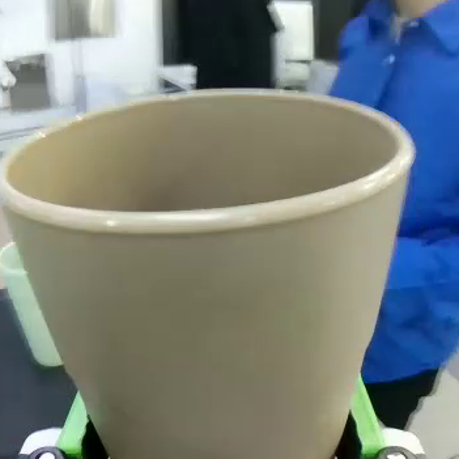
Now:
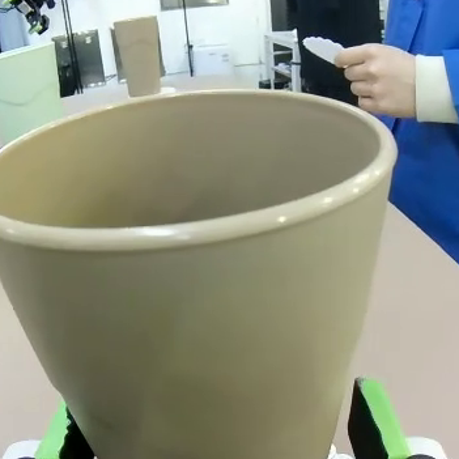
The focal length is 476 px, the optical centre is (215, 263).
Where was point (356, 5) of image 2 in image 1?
[255, 62]
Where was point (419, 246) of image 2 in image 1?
hidden
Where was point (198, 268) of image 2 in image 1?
moved
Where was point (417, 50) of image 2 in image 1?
hidden
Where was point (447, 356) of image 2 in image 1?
out of view
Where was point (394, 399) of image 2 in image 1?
out of view
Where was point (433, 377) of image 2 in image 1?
out of view
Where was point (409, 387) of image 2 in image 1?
out of view
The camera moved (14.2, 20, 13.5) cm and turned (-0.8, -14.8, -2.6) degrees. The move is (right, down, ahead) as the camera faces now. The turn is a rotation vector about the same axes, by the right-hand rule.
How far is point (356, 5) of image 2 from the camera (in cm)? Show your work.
Match in image 1: (255, 62)
Lens distortion: too large to triangulate
Estimated depth: about 190.5 cm
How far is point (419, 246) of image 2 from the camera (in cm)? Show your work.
Match in image 1: hidden, so can't triangulate
Estimated depth: about 34.5 cm
